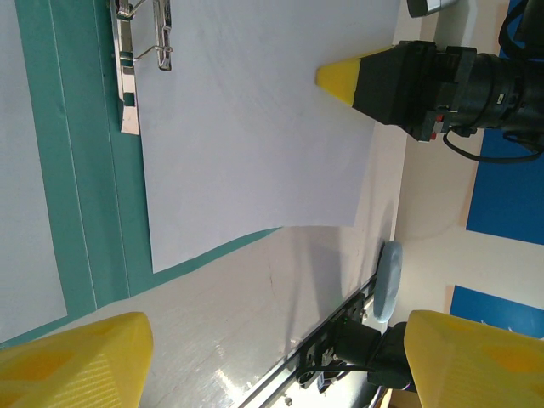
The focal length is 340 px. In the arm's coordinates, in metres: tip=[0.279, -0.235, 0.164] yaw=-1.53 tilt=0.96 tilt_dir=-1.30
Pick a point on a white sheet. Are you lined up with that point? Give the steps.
White sheet: pixel (252, 150)
Where the gripper would land if lowered vertically: (56, 230)
Error right in the image ≈ 0.155 m
Error up in the image ≈ 0.028 m
Image right, in the arm's axes = (cos(yaw), sin(yaw)) = (cos(-1.53), sin(-1.53)) = (0.041, -0.999)
Image up, in the arm's axes = (-sin(yaw), cos(yaw)) = (0.999, 0.041)
Move = error right * image right + error up * image up = 0.155 * (0.041, -0.999) + 0.028 * (0.999, 0.041) = (0.034, -0.154) m
New position = tip + move = (0.279, -0.235) + (0.034, -0.154) = (0.313, -0.389) m
Length of the move = sqrt(0.034^2 + (-0.154)^2) = 0.158 m
Lined up (within 0.02 m)? 0.158 >= 0.02, so no
